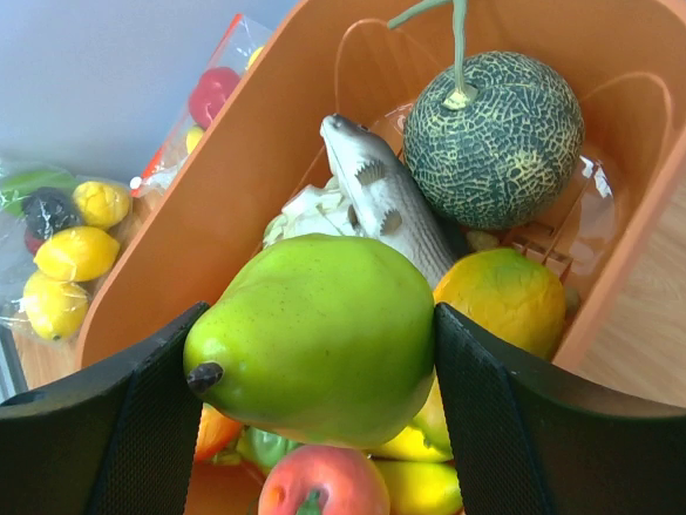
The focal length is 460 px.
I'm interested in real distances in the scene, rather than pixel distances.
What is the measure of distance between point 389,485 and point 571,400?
0.229 meters

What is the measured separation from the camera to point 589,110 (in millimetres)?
324

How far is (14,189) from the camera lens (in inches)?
20.28

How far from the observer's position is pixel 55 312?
0.512m

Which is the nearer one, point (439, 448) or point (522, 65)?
point (439, 448)

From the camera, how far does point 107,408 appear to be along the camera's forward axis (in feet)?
0.242

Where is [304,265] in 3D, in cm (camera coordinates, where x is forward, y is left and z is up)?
(12.7, 1.1, -0.2)

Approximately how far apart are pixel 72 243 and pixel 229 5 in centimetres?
36.9

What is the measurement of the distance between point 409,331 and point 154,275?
263mm

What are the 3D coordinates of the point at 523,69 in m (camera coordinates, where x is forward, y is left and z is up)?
(0.279, -0.111, 0.116)

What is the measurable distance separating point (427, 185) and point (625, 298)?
6.81 inches

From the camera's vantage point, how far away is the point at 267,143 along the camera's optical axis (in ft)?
1.201

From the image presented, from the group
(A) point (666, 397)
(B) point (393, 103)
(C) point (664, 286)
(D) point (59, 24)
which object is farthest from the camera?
(D) point (59, 24)

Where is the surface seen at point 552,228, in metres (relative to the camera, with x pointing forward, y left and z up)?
(0.353, -0.161, 0.023)

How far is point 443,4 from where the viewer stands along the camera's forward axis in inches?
11.46

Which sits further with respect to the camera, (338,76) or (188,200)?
(338,76)

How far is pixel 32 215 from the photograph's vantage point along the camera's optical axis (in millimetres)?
506

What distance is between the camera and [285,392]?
0.104 meters

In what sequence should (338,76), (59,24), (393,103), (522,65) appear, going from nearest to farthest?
1. (522,65)
2. (338,76)
3. (393,103)
4. (59,24)

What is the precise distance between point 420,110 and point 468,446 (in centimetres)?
24.5

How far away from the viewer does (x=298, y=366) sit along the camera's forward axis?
10.6cm

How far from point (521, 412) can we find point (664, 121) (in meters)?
0.250
